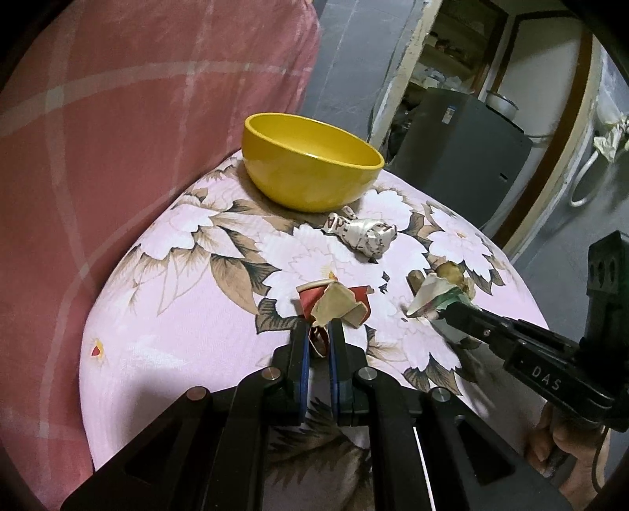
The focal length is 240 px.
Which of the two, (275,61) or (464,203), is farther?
(464,203)

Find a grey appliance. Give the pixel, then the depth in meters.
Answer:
(464,134), 0.787 meters

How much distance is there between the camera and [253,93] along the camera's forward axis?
220 mm

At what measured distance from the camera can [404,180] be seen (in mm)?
1200

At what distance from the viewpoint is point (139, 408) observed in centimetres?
6.6

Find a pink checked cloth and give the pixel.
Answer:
(118, 138)

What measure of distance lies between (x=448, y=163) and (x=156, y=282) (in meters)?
1.137

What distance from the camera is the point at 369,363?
0.401ft

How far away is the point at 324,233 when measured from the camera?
0.671 feet

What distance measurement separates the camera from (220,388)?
0.088m

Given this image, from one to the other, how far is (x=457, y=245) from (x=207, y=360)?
264 millimetres

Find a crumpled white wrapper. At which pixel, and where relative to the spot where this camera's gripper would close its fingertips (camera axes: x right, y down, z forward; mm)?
(364, 234), offset (39, -59, 57)

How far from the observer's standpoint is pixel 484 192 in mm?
954

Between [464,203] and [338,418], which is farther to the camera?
[464,203]

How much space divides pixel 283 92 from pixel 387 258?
29.9cm

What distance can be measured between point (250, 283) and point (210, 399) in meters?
0.077

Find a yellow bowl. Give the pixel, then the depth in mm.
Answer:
(311, 165), 162 mm

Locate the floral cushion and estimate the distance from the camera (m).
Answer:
(189, 299), 0.111 m

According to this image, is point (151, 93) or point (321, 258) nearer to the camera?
point (151, 93)

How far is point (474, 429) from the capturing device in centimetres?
4.6

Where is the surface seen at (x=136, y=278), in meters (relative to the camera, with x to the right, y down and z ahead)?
(-0.099, 0.007, 0.107)

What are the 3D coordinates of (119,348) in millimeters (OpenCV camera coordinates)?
(-92, 39, 80)
